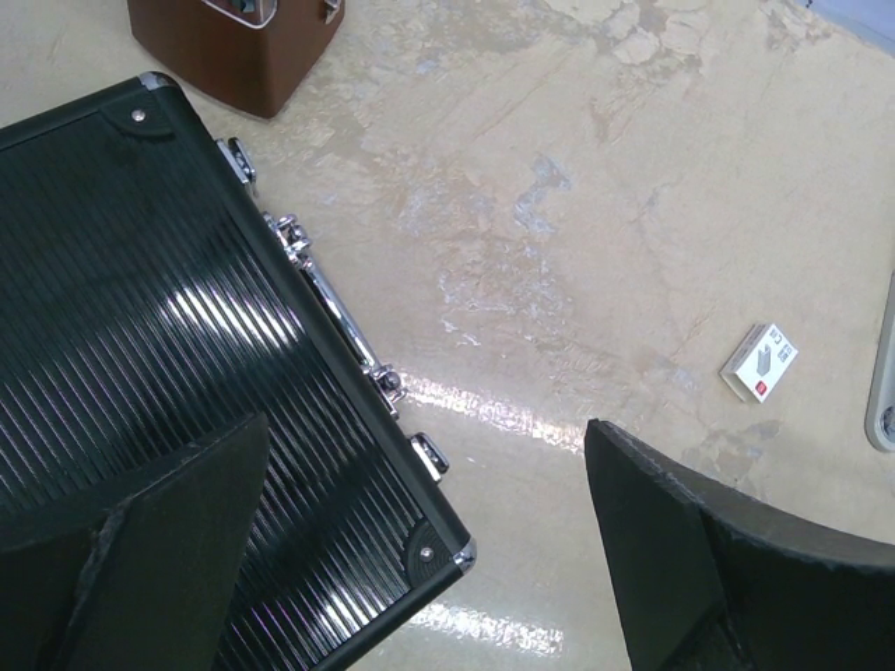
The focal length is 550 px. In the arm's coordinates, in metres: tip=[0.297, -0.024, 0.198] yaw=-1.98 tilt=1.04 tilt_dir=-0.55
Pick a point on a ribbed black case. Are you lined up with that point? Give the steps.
Ribbed black case: pixel (160, 320)
Where the gripper would land if lowered straight down: (377, 434)
Error right in the picture ≈ -0.101 m
Error up in the picture ≈ 0.051 m
Picture right, in the arm's axes = (cos(yaw), sin(yaw)) = (cos(-1.98), sin(-1.98)) = (-0.398, -0.917)
Picture up, in the arm's axes = (-sin(yaw), cos(yaw)) = (0.917, -0.398)
Move = error right × picture right + error up × picture up = -0.101 × (-0.398, -0.917) + 0.051 × (0.917, -0.398) = (0.087, 0.072) m
Goal = tip + move = (0.297, -0.024) + (0.087, 0.072) = (0.384, 0.048) m
Distance to move = √(0.087² + 0.072²) = 0.113 m
Lined up (within 0.02 m)? 0.113 ≥ 0.02, so no
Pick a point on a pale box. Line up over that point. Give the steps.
Pale box: pixel (760, 362)
Where the gripper would land if lowered straight down: (377, 434)
Error right in the picture ≈ 0.276 m
Error up in the picture ≈ 0.050 m
Picture right, in the arm's axes = (cos(yaw), sin(yaw)) = (cos(-1.98), sin(-1.98)) = (-0.398, -0.917)
Picture up, in the arm's axes = (-sin(yaw), cos(yaw)) = (0.917, -0.398)
Move = error right × picture right + error up × picture up = 0.276 × (-0.398, -0.917) + 0.050 × (0.917, -0.398) = (-0.064, -0.273) m
Goal = tip + move = (0.297, -0.024) + (-0.064, -0.273) = (0.233, -0.297) m
Distance to move = √((-0.064)² + (-0.273)²) = 0.280 m
Lined up already (within 0.02 m)? 0.280 ≥ 0.02, so no
